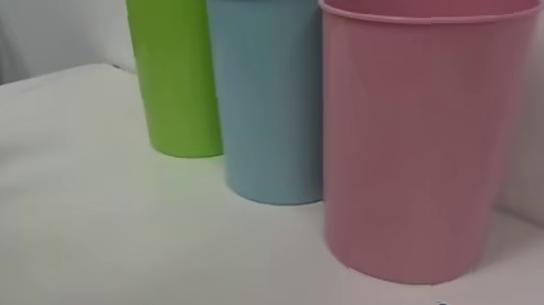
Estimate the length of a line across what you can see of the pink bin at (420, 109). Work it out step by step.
True size ≈ 14.3 cm
Edge pixels: (323, 133), (510, 133)
Size in the image = 510 - 323 = 187 px
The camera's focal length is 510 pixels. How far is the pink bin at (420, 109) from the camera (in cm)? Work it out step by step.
Distance = focal length × true size / size in the image = 510 × 14.3 / 187 = 39.0 cm
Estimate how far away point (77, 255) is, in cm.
49.2
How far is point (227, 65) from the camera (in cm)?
49.9
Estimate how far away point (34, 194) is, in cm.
60.6
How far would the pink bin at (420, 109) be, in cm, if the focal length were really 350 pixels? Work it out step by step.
Distance = focal length × true size / size in the image = 350 × 14.3 / 187 = 26.8 cm
